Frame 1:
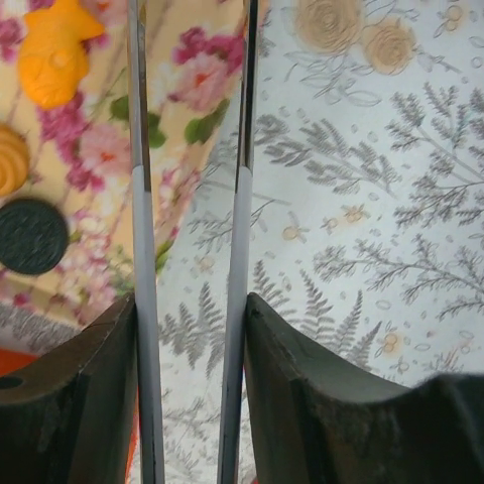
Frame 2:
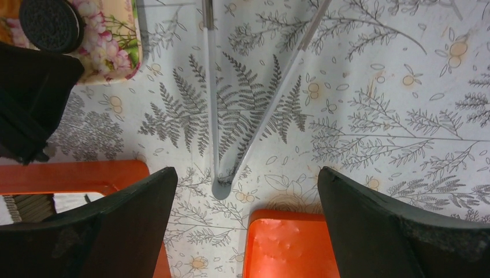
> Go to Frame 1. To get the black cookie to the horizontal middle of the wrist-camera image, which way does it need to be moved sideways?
right
